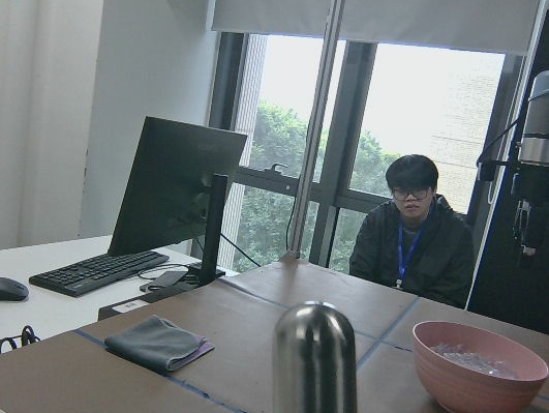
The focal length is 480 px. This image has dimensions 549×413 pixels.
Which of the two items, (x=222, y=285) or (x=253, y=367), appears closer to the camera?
(x=253, y=367)

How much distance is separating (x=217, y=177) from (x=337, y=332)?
1.169m

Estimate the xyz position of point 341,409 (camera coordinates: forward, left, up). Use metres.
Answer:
(0.113, -0.016, -0.048)

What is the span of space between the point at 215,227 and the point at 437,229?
1094mm

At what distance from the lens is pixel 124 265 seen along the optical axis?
139.2 cm

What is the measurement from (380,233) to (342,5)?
99.8 cm

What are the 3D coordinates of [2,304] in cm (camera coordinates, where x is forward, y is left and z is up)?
(104.5, 59.1, -21.4)

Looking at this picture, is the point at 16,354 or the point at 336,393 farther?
the point at 16,354

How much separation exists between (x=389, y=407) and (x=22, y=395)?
0.495 m

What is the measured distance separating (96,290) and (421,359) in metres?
0.837

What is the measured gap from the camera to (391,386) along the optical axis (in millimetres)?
760

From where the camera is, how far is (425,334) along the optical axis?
80.5 cm

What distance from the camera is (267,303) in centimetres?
104.2

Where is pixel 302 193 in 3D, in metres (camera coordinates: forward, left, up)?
(1.471, -0.086, 0.041)

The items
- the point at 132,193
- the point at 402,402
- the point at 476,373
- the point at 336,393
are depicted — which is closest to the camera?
the point at 336,393

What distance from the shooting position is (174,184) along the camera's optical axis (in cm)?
119.4

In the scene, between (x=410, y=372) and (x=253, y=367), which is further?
(x=410, y=372)

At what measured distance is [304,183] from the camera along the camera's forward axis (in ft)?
4.818

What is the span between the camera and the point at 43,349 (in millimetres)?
698

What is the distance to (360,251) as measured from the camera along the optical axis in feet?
6.908

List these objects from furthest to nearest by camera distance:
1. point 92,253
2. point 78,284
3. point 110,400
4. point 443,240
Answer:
point 443,240
point 92,253
point 78,284
point 110,400

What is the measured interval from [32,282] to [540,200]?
113.4 cm

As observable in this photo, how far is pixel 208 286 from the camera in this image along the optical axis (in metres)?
1.094
